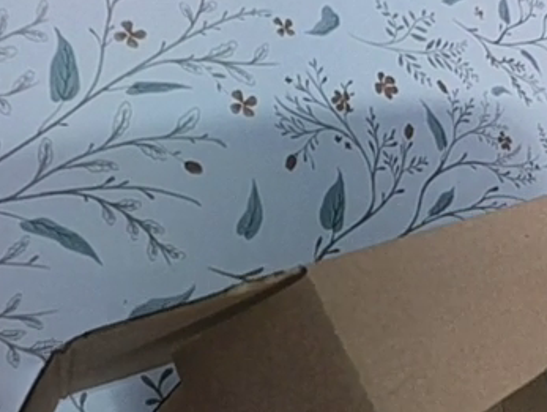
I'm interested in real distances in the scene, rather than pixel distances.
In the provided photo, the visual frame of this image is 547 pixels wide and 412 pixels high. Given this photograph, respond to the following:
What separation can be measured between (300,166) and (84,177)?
10.3 cm

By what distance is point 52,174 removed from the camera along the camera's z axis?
0.670 feet

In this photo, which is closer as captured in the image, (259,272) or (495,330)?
(495,330)

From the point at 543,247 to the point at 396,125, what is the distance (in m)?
0.155

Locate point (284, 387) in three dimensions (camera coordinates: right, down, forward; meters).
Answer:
(0.002, 0.041, 0.117)

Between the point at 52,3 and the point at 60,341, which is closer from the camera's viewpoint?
the point at 60,341

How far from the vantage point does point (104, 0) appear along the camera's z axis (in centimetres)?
23.1

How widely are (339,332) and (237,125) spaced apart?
15.2cm

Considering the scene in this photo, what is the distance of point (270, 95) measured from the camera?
0.261 m

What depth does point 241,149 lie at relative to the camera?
0.247 metres

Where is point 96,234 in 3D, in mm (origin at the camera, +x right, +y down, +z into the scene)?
(-71, 11, 208)

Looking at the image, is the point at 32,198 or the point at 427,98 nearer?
the point at 32,198

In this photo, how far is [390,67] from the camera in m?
0.305

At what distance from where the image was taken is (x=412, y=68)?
1.028 feet

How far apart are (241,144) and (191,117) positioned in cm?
2.7

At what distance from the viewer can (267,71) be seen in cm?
26.3

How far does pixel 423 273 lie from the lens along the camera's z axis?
0.130 metres

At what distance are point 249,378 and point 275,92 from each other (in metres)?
0.170

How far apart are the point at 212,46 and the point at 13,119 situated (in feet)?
0.328

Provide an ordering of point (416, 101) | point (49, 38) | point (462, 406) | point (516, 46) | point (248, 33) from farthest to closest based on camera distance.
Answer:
point (516, 46) > point (416, 101) > point (248, 33) > point (49, 38) > point (462, 406)

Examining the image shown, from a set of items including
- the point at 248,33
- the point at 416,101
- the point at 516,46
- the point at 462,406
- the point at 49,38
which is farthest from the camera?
the point at 516,46

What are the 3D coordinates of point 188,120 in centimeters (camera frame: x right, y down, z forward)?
(-3.8, -3.8, 23.7)

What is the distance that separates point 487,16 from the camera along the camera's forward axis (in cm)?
36.9
